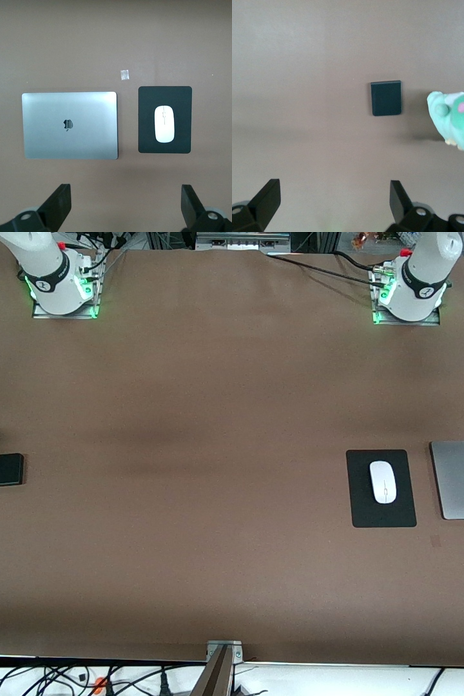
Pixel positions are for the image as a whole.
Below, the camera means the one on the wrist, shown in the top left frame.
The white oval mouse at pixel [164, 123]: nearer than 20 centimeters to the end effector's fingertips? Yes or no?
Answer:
No.
